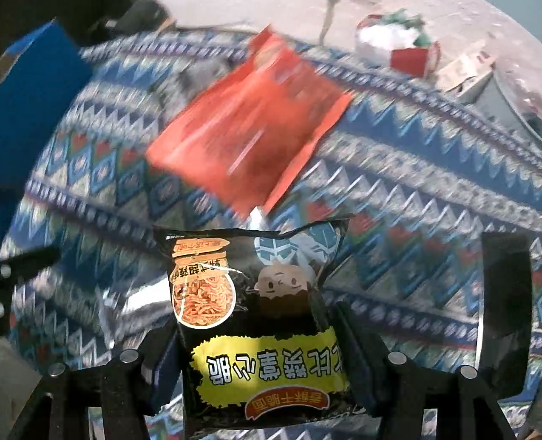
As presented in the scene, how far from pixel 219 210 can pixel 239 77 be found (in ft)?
0.34

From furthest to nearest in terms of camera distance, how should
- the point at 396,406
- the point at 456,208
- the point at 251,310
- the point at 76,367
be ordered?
1. the point at 456,208
2. the point at 76,367
3. the point at 251,310
4. the point at 396,406

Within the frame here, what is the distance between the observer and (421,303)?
0.577 ft

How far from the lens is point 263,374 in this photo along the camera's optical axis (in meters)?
0.08

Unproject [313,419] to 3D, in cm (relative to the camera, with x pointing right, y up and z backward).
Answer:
(1.7, -7.3, -7.5)

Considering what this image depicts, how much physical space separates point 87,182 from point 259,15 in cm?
79.6

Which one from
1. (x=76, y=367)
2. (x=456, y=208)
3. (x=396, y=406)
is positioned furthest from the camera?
(x=456, y=208)

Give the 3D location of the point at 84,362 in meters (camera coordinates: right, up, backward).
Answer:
(-0.153, -0.114, -0.150)

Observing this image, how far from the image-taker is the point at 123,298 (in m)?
0.16

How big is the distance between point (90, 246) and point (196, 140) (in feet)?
0.44

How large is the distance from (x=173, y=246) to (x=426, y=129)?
234mm

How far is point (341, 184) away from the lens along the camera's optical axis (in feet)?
0.69

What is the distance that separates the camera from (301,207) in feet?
0.67

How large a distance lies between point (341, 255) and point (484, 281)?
14.1 centimetres

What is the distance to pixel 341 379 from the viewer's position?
81 millimetres

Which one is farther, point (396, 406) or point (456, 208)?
point (456, 208)

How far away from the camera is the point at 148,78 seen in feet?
0.79

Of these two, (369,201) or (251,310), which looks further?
(369,201)

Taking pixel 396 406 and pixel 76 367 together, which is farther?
pixel 76 367

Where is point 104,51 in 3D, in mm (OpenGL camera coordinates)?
(-238, 253, -265)

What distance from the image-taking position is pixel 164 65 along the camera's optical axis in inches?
9.52

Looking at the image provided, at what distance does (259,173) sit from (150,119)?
0.448 feet

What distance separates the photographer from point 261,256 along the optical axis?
9.2 centimetres
